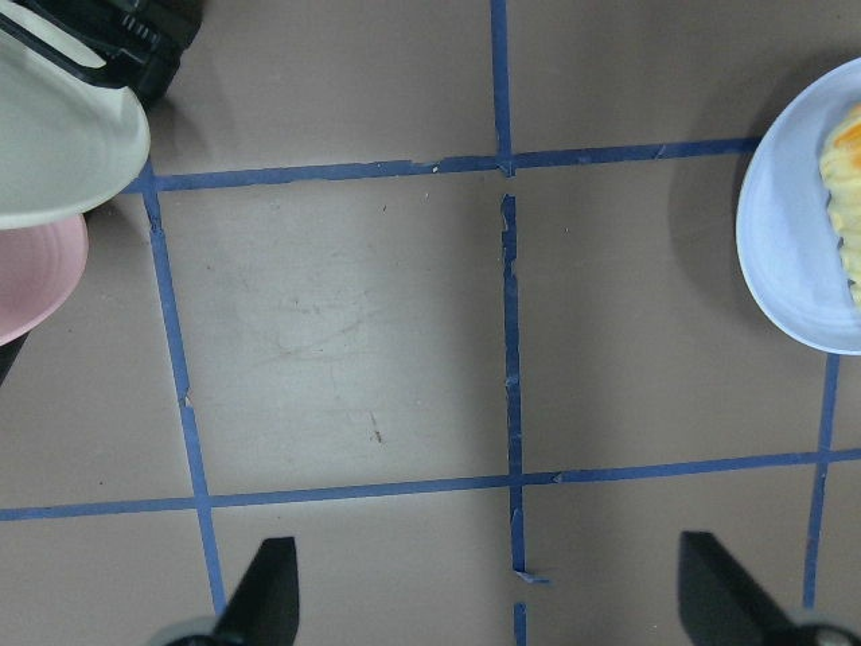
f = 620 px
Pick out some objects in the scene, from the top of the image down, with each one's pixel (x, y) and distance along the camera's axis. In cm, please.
- light blue plate: [790, 263], 44.1 cm
- pink plate: [41, 265], 36.1 cm

